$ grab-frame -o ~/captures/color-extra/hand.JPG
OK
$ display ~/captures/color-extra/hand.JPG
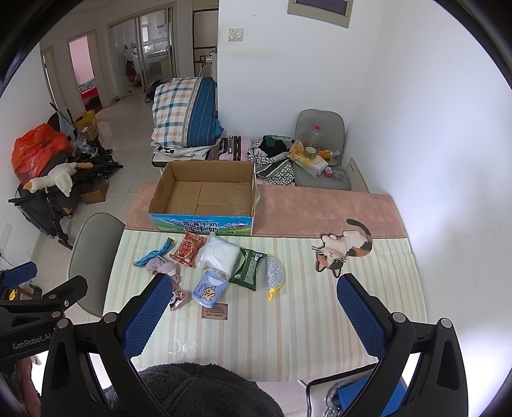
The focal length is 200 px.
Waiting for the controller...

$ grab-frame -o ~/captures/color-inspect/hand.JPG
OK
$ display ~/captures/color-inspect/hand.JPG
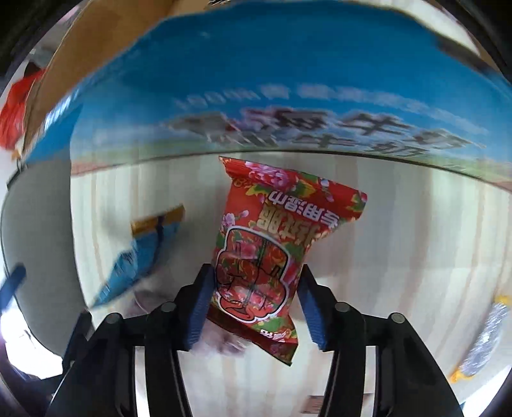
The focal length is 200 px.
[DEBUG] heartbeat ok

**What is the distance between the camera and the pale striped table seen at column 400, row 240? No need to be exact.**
Depth: 98 millimeters.

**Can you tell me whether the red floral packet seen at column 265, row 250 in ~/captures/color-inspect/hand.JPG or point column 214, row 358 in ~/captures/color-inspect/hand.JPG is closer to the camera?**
Should be the red floral packet seen at column 265, row 250 in ~/captures/color-inspect/hand.JPG.

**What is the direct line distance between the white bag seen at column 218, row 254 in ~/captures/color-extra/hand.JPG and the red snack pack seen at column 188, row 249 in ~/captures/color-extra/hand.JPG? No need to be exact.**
102 millimeters

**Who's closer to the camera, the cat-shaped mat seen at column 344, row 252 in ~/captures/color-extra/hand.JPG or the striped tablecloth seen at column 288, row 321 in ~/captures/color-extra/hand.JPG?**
The striped tablecloth is closer to the camera.

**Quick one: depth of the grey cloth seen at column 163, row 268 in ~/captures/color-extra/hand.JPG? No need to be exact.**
Depth: 526 millimeters.

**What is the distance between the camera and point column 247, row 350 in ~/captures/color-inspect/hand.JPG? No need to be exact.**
The camera is 132 millimeters from point column 247, row 350 in ~/captures/color-inspect/hand.JPG.

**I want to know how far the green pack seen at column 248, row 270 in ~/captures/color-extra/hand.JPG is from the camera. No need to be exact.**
Around 553 millimeters.

